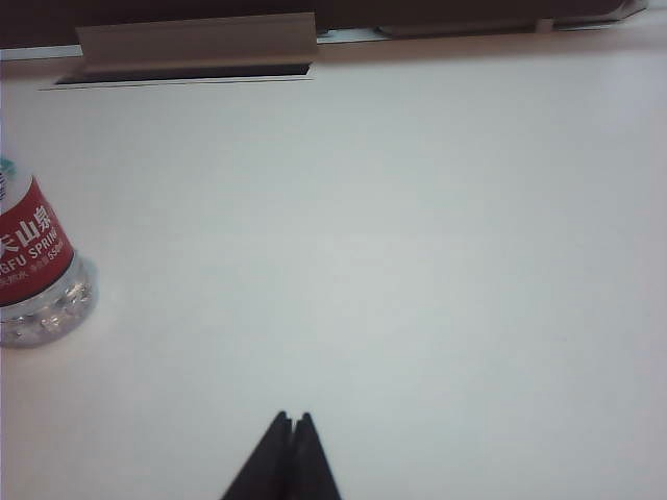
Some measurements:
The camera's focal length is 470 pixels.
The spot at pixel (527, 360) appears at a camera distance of twenty-four centimetres.
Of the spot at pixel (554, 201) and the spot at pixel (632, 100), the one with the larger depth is the spot at pixel (632, 100).
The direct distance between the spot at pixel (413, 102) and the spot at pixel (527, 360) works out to thirty-five centimetres.
